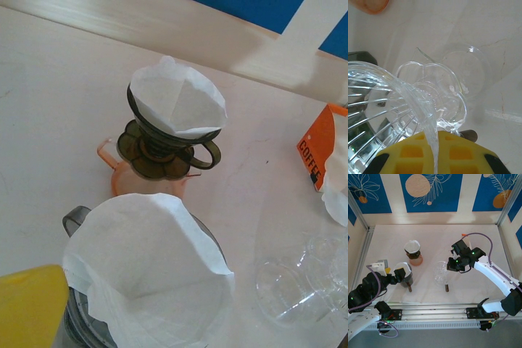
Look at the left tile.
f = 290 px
<question>What is the remaining forward travel for the fingers to reach the bronze dripper at x=157, y=148 in inches? Number only.</question>
<answer>8.8</answer>
<question>what depth is the white coffee filter at x=146, y=268 at
Report lengths in inches. Number only.</question>
<answer>8.3</answer>
<question>Which way is the dark grey dripper at x=74, y=217 from the fingertips, left or right, and how far in inches? Number only. Count right as positive.</question>
<answer>-3.4</answer>
<question>How far left/right must the TCP travel to sit in line with the bronze dripper at x=157, y=148 in inches? Number only. Use signs: + is right.</question>
<answer>-2.2</answer>
<question>how far do I still have to push forward to be even with the dark grey dripper at x=74, y=217
Report lengths in inches. Number only.</question>
<answer>3.3</answer>
